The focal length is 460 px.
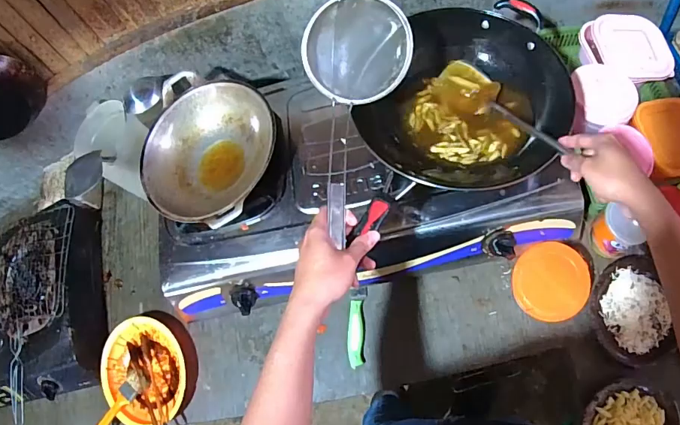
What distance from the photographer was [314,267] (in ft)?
1.567

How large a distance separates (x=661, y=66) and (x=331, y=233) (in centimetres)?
71.0

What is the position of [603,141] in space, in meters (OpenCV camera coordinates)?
(0.281, -0.087, 0.441)

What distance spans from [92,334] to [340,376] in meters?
0.497

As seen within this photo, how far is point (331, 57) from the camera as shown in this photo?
1.891 ft

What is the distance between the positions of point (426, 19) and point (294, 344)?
0.525 meters

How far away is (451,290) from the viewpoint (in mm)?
742

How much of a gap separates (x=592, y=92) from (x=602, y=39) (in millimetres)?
152

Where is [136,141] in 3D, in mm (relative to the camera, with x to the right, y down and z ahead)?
(-357, -131, 742)

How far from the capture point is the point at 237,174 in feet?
2.472

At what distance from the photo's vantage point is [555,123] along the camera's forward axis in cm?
57.1

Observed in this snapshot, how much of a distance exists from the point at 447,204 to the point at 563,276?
21.1 cm

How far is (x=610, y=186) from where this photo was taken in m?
0.409

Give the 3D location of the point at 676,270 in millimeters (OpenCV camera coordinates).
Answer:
(307, 45, 341)

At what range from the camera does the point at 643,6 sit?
0.764 meters

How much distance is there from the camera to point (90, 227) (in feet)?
2.965

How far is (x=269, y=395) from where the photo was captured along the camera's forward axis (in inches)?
15.91

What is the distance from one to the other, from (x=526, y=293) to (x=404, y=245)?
20.1cm
